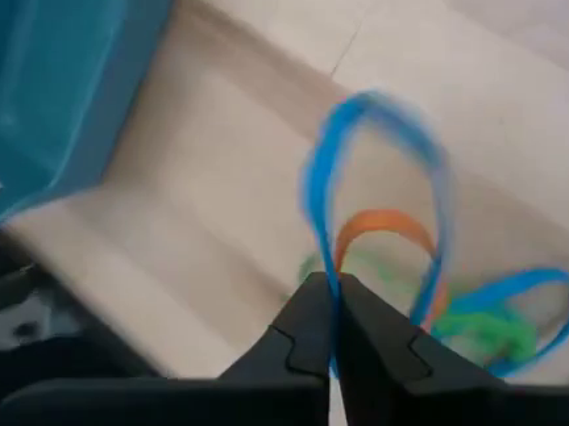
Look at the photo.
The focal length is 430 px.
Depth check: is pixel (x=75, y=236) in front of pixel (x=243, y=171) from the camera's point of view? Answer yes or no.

No.

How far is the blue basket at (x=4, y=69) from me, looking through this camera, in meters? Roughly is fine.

0.24 metres.

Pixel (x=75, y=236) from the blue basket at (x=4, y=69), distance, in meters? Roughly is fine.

0.10 metres.

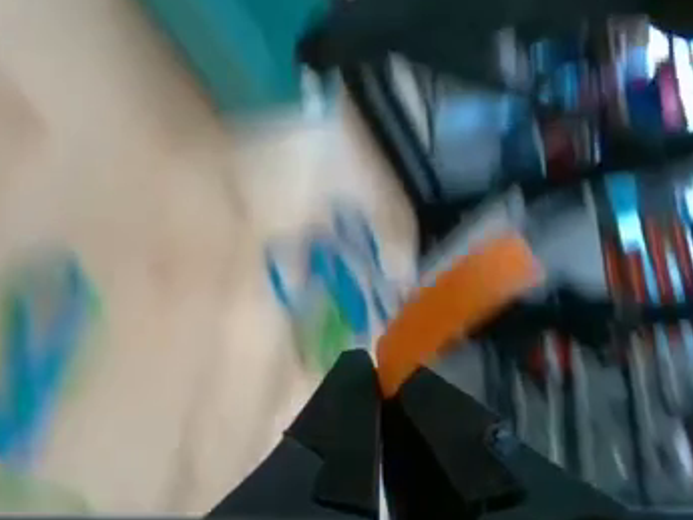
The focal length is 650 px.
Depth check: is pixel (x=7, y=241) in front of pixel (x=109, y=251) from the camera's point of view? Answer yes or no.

Yes.

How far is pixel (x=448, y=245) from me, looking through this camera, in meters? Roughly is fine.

0.67 metres.

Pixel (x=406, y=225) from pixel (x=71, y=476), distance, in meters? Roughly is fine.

0.46 metres.

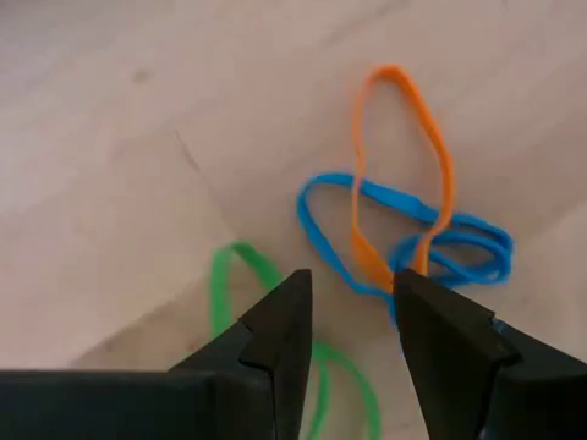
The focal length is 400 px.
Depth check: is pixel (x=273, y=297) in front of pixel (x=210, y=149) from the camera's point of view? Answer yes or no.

Yes.

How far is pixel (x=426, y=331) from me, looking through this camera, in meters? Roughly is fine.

0.08 metres.

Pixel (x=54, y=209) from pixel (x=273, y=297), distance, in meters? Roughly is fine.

0.08 metres.

